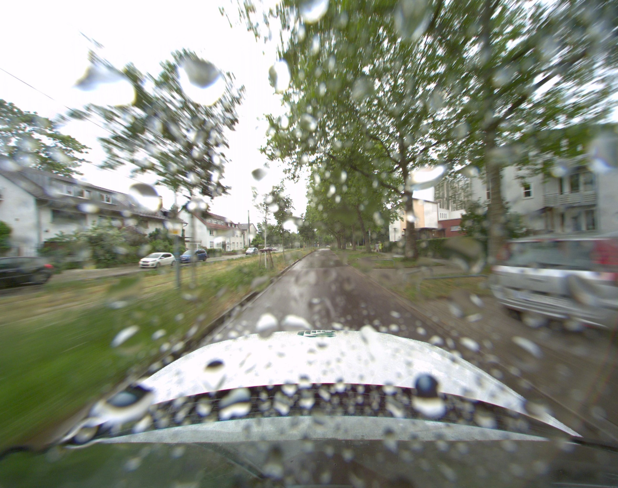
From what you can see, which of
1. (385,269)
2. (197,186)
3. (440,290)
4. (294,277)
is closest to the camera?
(197,186)

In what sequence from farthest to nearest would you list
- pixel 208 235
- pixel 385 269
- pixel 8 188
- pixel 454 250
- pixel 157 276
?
pixel 208 235
pixel 8 188
pixel 454 250
pixel 157 276
pixel 385 269

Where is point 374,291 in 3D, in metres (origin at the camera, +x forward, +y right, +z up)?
(7.40, 1.97, -1.54)

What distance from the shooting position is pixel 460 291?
6248 millimetres

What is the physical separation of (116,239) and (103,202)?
1007 centimetres

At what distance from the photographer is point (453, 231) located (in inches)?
1331

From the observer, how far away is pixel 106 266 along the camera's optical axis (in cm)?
2125

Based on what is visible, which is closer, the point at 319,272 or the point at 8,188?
the point at 319,272

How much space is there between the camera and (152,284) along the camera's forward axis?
10.6 m

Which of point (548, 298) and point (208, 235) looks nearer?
point (548, 298)

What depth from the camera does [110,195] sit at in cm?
2809

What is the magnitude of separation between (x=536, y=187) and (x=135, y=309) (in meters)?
27.5

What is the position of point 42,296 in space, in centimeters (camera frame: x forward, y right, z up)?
(859, -1008, -196)

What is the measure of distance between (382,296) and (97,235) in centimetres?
2477

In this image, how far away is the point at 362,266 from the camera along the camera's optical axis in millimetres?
14666

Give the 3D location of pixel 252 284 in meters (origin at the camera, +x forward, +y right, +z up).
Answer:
(8.27, -2.19, -1.48)

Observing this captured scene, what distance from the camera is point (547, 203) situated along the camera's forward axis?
17838 mm

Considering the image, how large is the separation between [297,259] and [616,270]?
20942 millimetres

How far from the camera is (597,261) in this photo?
298cm

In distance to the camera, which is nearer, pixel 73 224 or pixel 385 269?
pixel 385 269

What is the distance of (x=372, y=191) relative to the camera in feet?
60.9

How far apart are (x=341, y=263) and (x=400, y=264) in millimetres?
6004

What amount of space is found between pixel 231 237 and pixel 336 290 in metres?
59.6
